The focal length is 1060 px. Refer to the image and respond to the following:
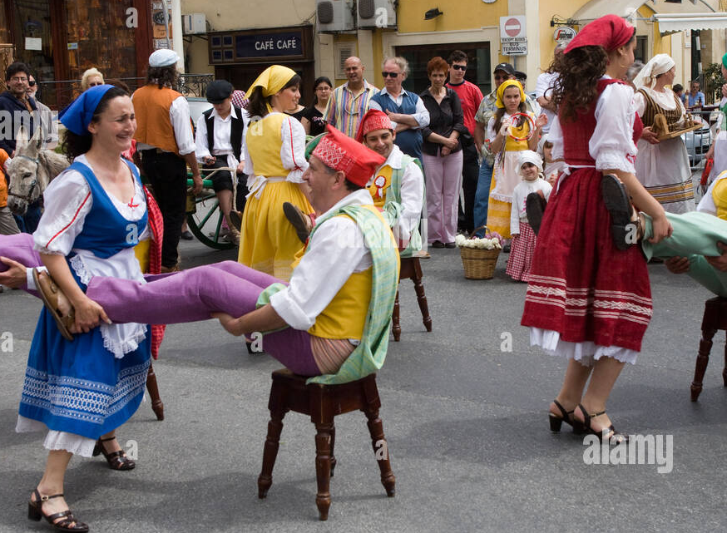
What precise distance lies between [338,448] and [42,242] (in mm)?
1824

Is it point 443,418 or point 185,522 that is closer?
point 185,522

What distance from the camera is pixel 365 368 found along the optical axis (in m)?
4.36

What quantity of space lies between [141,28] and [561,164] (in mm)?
16084

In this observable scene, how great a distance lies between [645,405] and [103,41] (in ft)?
64.5

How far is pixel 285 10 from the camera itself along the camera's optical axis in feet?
90.8

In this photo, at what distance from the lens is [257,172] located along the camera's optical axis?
688 cm

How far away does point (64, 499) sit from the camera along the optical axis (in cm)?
457

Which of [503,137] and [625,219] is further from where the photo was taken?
[503,137]

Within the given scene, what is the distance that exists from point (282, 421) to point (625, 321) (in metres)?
1.72

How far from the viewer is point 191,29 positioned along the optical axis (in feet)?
94.3

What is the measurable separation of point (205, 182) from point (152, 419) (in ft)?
20.4

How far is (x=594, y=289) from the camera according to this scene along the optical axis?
515 cm

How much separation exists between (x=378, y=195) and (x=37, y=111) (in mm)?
4701

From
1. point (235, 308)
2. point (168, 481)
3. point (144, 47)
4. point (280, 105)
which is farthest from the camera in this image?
point (144, 47)

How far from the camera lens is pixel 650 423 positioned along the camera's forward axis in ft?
18.2

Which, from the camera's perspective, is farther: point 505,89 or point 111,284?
point 505,89

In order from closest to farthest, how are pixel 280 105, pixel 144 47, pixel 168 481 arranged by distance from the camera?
pixel 168 481 → pixel 280 105 → pixel 144 47

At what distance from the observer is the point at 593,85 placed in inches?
194

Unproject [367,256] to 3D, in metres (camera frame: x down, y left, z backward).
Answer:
(-0.04, -0.02, -4.22)

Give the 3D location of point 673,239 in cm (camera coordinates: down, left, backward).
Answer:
(-13, -146, -498)

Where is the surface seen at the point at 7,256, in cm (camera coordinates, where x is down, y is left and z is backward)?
(-4, 153, -458)

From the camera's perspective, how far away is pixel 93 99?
448cm
